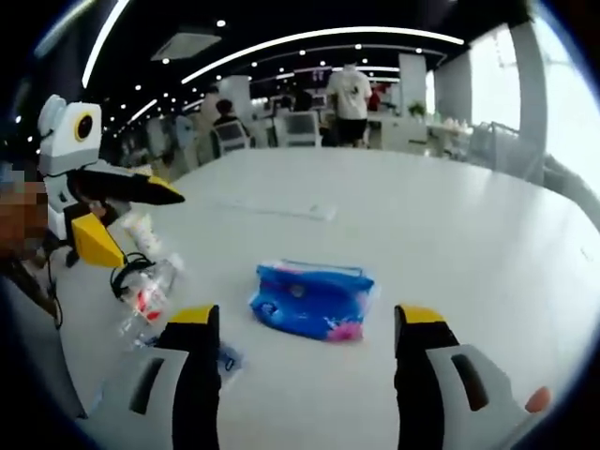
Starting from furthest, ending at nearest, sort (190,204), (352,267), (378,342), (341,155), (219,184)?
(341,155) > (219,184) > (190,204) > (352,267) > (378,342)

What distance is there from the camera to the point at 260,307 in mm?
209

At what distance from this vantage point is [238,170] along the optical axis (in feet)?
2.44

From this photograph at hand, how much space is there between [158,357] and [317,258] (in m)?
0.25

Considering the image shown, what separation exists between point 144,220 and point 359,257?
403 mm

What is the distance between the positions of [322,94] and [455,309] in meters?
3.18

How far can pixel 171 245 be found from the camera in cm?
35.2

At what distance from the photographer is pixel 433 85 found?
11.540ft

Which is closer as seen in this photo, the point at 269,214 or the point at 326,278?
the point at 326,278

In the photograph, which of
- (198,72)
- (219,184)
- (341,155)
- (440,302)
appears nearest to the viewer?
(440,302)

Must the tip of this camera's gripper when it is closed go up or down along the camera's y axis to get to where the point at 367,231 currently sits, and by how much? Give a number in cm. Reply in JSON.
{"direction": "up", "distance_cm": 3.8}

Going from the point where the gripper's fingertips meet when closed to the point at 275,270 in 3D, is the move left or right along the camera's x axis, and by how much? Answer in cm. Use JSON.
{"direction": "left", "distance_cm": 4.4}

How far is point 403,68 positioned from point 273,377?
5853 millimetres

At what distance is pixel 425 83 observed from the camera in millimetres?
3498

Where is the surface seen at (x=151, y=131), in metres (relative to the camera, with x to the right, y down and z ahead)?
(-3.833, -2.246, 3.517)

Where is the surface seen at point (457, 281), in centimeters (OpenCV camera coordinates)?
(21.7, 8.5, 20.9)

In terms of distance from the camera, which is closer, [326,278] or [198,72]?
[326,278]

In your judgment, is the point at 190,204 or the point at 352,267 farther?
the point at 190,204

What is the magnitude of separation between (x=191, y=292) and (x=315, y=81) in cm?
317.0

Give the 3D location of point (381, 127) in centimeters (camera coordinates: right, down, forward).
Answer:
(109.8, -134.7, 247.0)

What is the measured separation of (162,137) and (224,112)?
290.4cm

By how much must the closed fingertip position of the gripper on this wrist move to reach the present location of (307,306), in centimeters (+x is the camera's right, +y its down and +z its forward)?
(-0.7, 4.0, 8.1)

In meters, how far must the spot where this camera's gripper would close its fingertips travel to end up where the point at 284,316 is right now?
0.10

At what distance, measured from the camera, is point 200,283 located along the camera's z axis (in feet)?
0.86

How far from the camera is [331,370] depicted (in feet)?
0.49

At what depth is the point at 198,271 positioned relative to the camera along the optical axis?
0.28 meters

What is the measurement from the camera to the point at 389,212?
0.38 m
